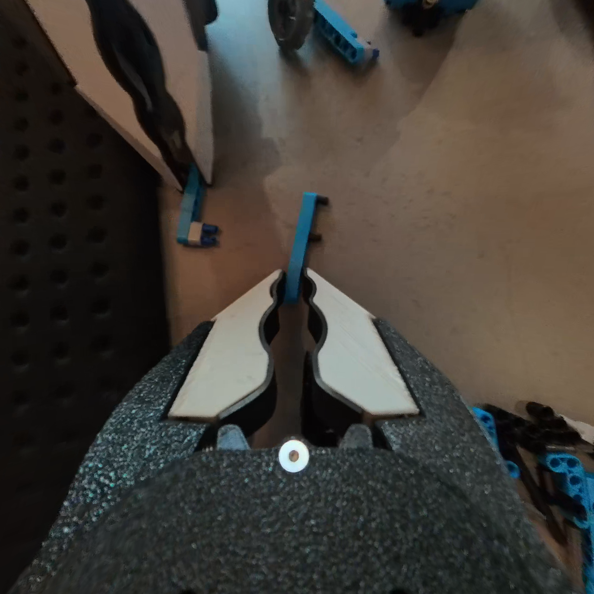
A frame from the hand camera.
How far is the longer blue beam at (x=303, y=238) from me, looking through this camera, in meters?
0.153m
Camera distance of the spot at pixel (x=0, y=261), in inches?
5.8in
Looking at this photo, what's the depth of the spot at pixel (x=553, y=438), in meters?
0.126m
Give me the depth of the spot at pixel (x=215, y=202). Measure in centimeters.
16.8cm
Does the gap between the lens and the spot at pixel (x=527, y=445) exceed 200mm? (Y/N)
N
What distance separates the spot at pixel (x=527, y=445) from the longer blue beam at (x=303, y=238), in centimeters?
16.2cm
